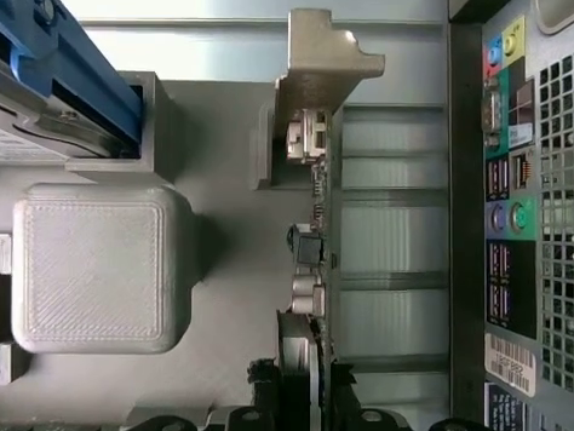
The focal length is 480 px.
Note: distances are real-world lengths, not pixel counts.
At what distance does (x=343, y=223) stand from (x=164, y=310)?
158 millimetres

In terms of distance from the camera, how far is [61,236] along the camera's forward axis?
7.6 cm

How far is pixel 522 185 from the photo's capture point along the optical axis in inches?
7.30

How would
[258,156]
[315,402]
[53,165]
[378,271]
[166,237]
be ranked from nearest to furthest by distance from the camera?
[166,237] < [315,402] < [258,156] < [53,165] < [378,271]

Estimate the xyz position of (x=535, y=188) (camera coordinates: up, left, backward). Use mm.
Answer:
(10, -91, -178)

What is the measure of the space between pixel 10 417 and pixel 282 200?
6.23 inches

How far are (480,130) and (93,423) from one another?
21.7cm

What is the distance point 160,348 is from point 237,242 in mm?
139

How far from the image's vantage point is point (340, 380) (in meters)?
0.13

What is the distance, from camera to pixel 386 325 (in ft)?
0.74

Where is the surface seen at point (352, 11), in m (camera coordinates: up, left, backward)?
(0.096, -0.031, -0.229)

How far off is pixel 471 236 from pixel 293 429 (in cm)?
12.6

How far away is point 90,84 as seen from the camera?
124mm

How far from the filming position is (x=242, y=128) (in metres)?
0.22

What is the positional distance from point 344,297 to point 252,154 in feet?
0.26

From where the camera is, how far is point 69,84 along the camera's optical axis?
0.11 metres

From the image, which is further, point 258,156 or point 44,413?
point 44,413

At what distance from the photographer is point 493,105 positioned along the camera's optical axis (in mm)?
202

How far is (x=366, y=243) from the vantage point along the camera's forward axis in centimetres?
22.7

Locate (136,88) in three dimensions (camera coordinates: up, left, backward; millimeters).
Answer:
(48, 57, -179)

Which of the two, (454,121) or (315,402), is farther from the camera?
(454,121)

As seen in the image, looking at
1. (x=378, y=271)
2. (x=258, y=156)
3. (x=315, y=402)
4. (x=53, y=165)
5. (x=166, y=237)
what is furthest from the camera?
(x=378, y=271)
